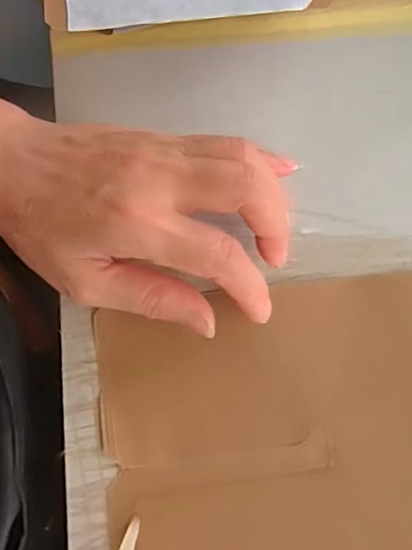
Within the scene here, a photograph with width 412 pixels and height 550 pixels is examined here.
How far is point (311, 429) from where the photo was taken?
0.262 metres

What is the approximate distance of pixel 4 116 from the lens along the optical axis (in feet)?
0.790

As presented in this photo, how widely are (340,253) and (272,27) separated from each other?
13.0cm

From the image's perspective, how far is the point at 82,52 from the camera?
27.4 cm

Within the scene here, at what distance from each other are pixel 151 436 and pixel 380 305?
12.7 cm

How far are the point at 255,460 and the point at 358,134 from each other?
0.170 metres

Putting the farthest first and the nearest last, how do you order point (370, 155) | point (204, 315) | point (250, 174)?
point (370, 155) > point (204, 315) > point (250, 174)

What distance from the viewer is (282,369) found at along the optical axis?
26.1cm

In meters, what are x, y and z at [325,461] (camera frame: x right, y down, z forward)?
(0.057, 0.086, 0.264)

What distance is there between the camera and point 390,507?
0.860 ft

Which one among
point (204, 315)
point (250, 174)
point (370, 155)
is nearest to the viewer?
point (250, 174)

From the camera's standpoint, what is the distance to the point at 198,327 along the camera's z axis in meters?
0.240

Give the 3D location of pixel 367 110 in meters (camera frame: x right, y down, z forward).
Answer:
(0.086, -0.088, 0.261)

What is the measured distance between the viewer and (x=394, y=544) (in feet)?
0.860

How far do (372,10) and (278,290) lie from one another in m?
0.166

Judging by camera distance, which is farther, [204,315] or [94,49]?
[94,49]

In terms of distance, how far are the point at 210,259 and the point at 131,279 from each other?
4.3 centimetres

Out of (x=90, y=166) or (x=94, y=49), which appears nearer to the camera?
(x=90, y=166)

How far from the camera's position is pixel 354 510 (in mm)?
263

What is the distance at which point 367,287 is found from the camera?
0.261 meters

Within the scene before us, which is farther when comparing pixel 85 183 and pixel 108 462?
pixel 108 462

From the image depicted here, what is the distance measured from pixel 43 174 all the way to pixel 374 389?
0.605 ft

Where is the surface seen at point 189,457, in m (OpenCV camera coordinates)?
(-0.007, 0.083, 0.264)
